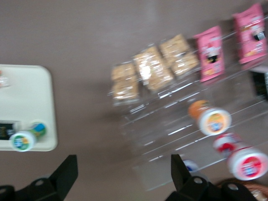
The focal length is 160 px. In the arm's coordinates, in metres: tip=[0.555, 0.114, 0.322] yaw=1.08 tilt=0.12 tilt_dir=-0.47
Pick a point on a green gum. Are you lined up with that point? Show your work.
Green gum: pixel (24, 139)
Spot straight below the gripper: (132, 95)
Gap right in the image ≈ -0.283 m
Gap up in the image ≈ -0.107 m
Image right, in the arm's axes = (cos(yaw), sin(yaw)) = (cos(1.08), sin(1.08)) = (0.471, 0.882)
Image up, in the arm's axes = (-sin(yaw), cos(yaw)) = (-0.882, 0.471)
Move = gap right × image right + gap up × image up = -0.283 × (0.471, 0.882) + (-0.107) × (-0.882, 0.471) = (-0.039, -0.300) m
New position = tip + move = (0.555, 0.114) + (-0.039, -0.300) = (0.516, -0.186) m
Distance to move = √((-0.039)² + (-0.300)²) = 0.303 m
Lined up (within 0.02 m)? 0.303 ≥ 0.02, so no
